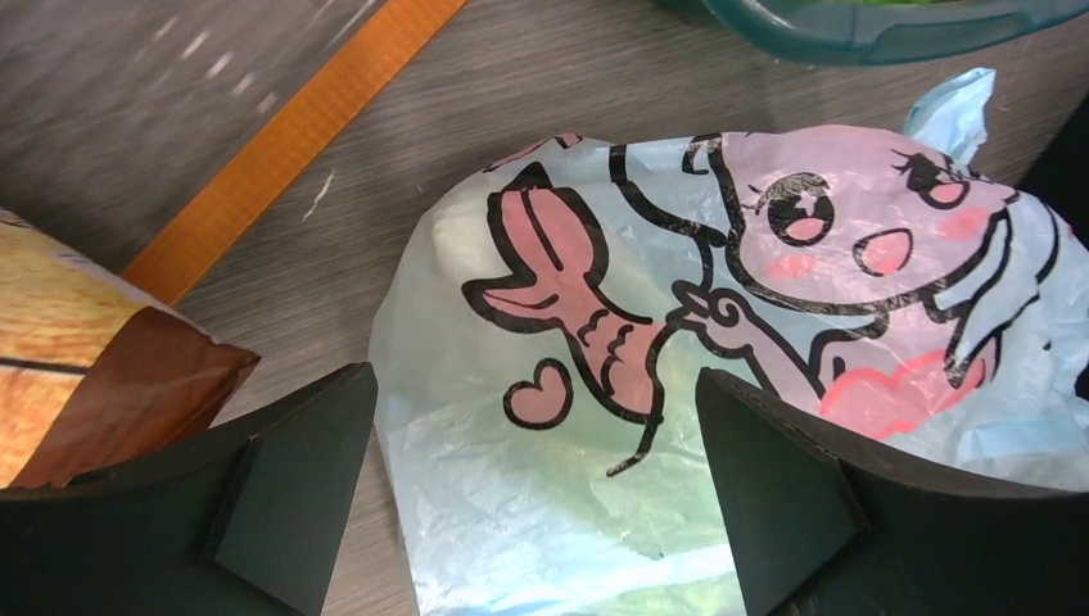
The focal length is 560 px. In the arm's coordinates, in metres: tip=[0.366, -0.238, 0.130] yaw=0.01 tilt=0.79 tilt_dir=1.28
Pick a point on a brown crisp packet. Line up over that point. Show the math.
Brown crisp packet: pixel (118, 379)
Going straight down, the gripper lands at: (517, 364)
Offset right in the picture ≈ -0.108 m
Offset up in the picture ≈ -0.001 m
Picture right, in the arm's axes = (cos(yaw), sin(yaw)) = (cos(0.01), sin(0.01)) = (1.000, 0.010)
Picture up, in the arm's axes = (-sin(yaw), cos(yaw)) = (-0.010, 1.000)
Move = offset right × picture right + offset up × picture up = -0.108 × (1.000, 0.010) + (-0.001) × (-0.010, 1.000) = (-0.108, -0.002) m
New position = tip + move = (0.366, -0.238) + (-0.108, -0.002) = (0.258, -0.240) m
Distance to move = √((-0.108)² + (-0.002)²) = 0.108 m
Lined up before the move (within 0.02 m)? 0.108 ≥ 0.02, so no
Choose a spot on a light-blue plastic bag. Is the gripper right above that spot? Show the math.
Light-blue plastic bag: pixel (810, 259)
Going straight down, the gripper lands at: (517, 364)
Offset right in the picture ≈ 0.092 m
Offset up in the picture ≈ 0.030 m
Picture right, in the arm's axes = (cos(yaw), sin(yaw)) = (cos(0.01), sin(0.01)) = (1.000, 0.010)
Picture up, in the arm's axes = (-sin(yaw), cos(yaw)) = (-0.010, 1.000)
Move = offset right × picture right + offset up × picture up = 0.092 × (1.000, 0.010) + 0.030 × (-0.010, 1.000) = (0.092, 0.031) m
New position = tip + move = (0.366, -0.238) + (0.092, 0.031) = (0.458, -0.207) m
Distance to move = √(0.092² + 0.031²) = 0.097 m
Lined up (within 0.02 m)? 0.097 ≥ 0.02, so no
